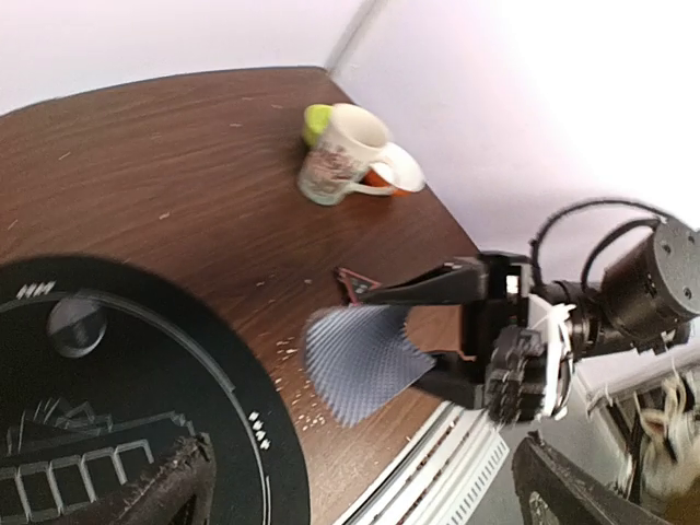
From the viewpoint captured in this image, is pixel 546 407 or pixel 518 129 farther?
pixel 518 129

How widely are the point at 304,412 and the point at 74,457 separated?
252 millimetres

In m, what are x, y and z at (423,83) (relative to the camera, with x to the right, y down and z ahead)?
(0.138, -0.415, 0.726)

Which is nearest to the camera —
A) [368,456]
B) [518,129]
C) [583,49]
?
[368,456]

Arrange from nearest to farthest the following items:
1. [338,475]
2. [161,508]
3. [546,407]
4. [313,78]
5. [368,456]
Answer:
[161,508] < [546,407] < [338,475] < [368,456] < [313,78]

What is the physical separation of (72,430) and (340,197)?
18.45 inches

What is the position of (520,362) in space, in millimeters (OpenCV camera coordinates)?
(63, 35, 133)

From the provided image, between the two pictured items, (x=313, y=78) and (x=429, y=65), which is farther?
(x=313, y=78)

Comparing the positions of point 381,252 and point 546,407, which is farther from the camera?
point 381,252

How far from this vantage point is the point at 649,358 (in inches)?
23.14

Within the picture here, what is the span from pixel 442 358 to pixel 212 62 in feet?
2.139

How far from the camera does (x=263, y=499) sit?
31.6 centimetres

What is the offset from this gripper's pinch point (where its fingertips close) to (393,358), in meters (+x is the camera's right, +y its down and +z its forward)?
(0.019, -0.001, 0.124)

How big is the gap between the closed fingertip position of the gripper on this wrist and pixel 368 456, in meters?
0.348

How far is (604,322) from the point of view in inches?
8.08

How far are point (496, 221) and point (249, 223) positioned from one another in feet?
1.685

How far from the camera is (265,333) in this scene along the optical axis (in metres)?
0.414

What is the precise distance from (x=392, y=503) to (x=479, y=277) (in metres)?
0.328

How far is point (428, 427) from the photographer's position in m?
0.462

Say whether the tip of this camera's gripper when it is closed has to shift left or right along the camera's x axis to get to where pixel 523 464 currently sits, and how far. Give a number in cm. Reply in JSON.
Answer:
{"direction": "right", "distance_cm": 4.4}

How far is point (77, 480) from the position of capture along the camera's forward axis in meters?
0.231

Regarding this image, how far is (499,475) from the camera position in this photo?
1.552 ft

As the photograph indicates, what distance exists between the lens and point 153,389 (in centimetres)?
31.5

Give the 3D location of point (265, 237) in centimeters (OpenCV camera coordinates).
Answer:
(-12.7, -4.7, 47.8)

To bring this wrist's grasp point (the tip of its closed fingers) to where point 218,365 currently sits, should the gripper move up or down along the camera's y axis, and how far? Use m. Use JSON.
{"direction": "down", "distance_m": 0.046}

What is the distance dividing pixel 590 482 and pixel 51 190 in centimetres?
53.6

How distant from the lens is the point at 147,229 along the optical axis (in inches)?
15.46
